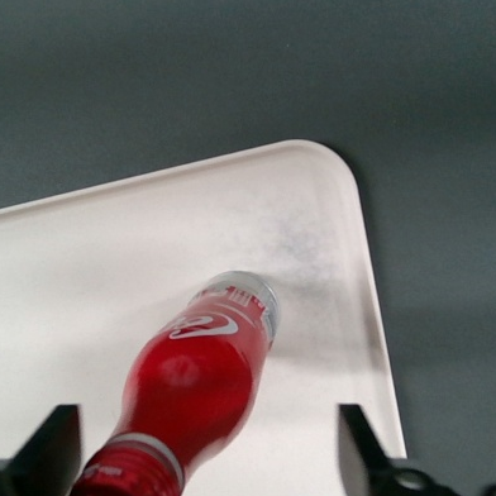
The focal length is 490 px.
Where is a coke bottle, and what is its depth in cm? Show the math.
Pixel: (195, 389)
Edges: (123, 392), (226, 444)
Size in the image = sqrt((226 - 123)^2 + (444 - 392)^2) = 115 px
True size ≈ 4.0 cm
Depth = focal length * true size / size in the image = 490 * 4.0 / 115 = 17.0 cm
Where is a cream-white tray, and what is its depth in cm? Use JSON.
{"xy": [14, 287], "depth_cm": 32.3}
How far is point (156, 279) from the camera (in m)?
0.306
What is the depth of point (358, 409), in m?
0.136
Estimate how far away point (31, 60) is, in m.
0.296
